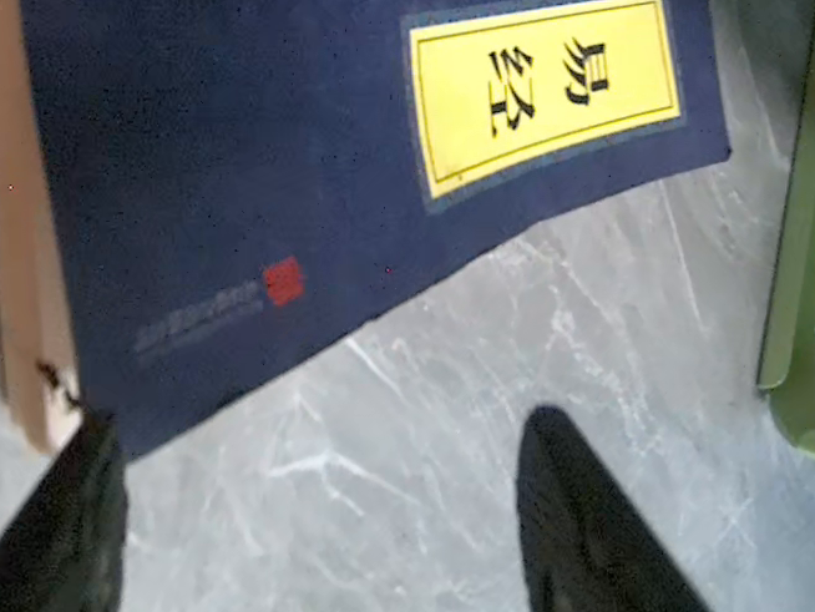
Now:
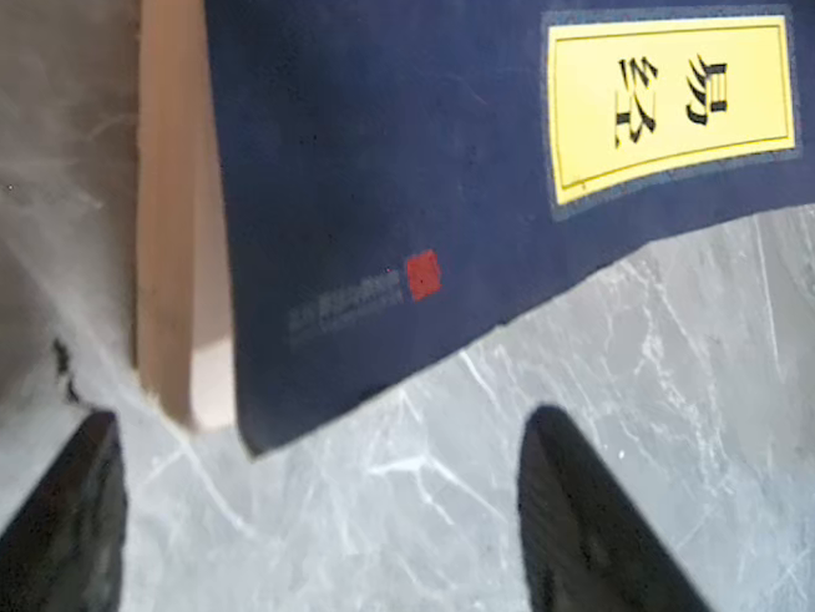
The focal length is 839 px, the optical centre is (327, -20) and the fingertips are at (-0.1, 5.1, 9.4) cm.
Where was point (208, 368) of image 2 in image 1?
[59, 395]
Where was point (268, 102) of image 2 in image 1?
[102, 136]
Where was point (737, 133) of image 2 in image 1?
[620, 109]
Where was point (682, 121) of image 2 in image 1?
[562, 103]
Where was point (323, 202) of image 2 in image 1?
[169, 224]
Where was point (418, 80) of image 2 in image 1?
[268, 96]
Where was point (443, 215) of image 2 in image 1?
[304, 222]
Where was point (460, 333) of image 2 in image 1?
[328, 332]
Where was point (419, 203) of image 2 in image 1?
[276, 214]
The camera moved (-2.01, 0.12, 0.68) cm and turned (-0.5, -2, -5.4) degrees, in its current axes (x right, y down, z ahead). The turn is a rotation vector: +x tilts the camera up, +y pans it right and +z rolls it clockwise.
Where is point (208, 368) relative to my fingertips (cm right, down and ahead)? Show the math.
Match in image 1: (59, 395)
Lens distortion: small
Without the rotation = (59, 395) rotated by (0.5, 2, 5.4) degrees = (55, 356)
Shift in x = 55 - 208 = -153 px
Pixels from centre = 55 - 327 = -272 px
Depth = (focal length × move right - pixels from centre × move ahead) / shift = (839 × (-2.01) - (-272) × 0.68) / (-153) = (-1686.39 - (-184.96)) / (-153) = -1501.43 / (-153) = 9.8 cm
Right of the camera ≈ -1.4 cm
Down from the camera ≈ 4.2 cm
From the fingertips = (right, down, depth) - fingertips = (-1.4, 4.2, 9.8) - (-0.1, 5.1, 9.4) = (-1.3, -0.9, 0.4) cm
If I closed now, would that point be between the fingertips? maybe
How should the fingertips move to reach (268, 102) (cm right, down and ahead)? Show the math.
Match in image 1: (102, 136)
Lens distortion: small
Without the rotation = (102, 136) rotated by (0.5, 2, 5.4) degrees = (120, 107)
Shift in x = 120 - 268 = -148 px
Pixels from centre = 120 - 327 = -207 px
Depth = (focal length × move right - pixels from centre × move ahead) / shift = (839 × (-2.01) - (-207) × 0.68) / (-148) = (-1686.39 - (-140.76)) / (-148) = -1545.63 / (-148) = 10.4 cm
Right of the camera = (x - centre x) × depth / focal length = (268 - 327) × 10.4 / 839 = -0.7 cm
Down from the camera = (y - centre y) × depth / focal length = (102 - (-20)) × 10.4 / 839 = 1.5 cm
From the fingertips = (right, down, depth) - fingertips = (-0.7, 1.5, 10.4) - (-0.1, 5.1, 9.4) = (-0.6, -3.6, 1.0) cm
If I closed now, would that point be between the fingertips? no
